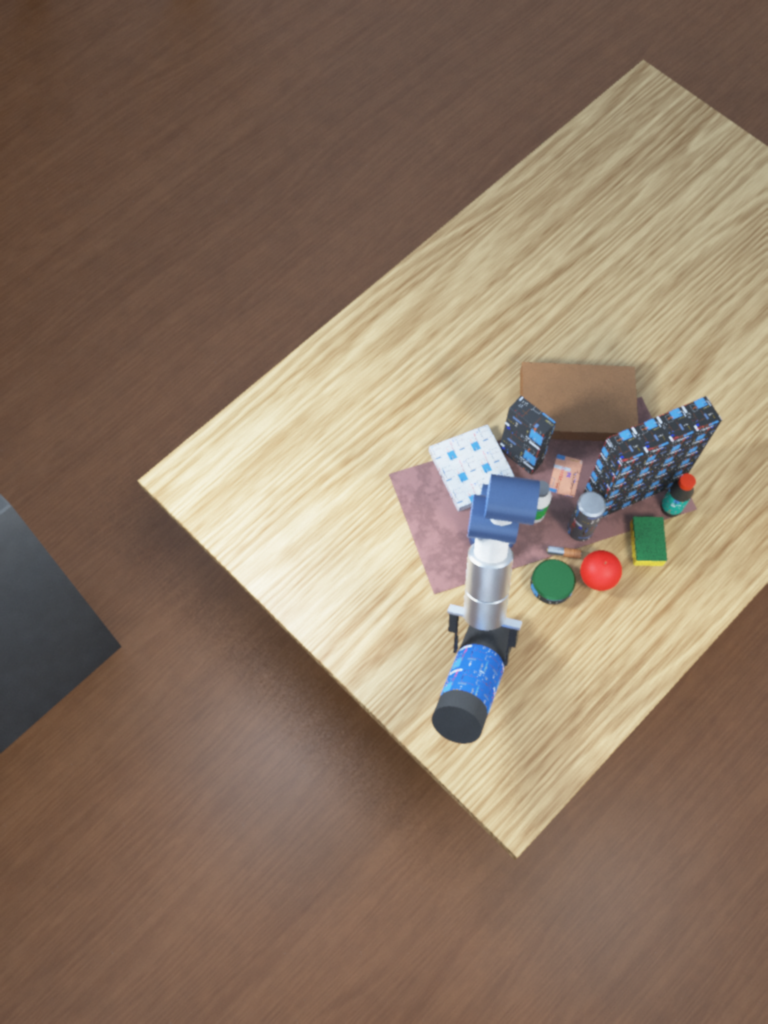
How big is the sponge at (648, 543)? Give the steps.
True size ≈ 9.8 cm
Endpoints: (646, 517), (650, 565)
Size in the image = √((650 - 646)² + (565 - 517)²) = 48 px
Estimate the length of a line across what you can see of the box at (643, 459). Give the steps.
True size ≈ 26.7 cm
Endpoints: (586, 485), (715, 429)
Size in the image = √((715 - 586)² + (485 - 429)²) = 141 px
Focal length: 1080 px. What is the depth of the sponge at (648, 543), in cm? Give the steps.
Distance = focal length × true size / size in the image = 1080 × 9.8 / 48 = 220.5 cm
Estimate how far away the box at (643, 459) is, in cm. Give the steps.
Distance = focal length × true size / size in the image = 1080 × 26.7 / 141 = 204.5 cm
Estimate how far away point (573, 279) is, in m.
2.400
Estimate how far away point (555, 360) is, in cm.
231.8
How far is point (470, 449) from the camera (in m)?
2.205
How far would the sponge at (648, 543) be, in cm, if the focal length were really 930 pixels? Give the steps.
Distance = focal length × true size / size in the image = 930 × 9.8 / 48 = 189.9 cm
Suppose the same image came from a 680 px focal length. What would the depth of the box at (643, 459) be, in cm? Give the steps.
Distance = focal length × true size / size in the image = 680 × 26.7 / 141 = 128.8 cm
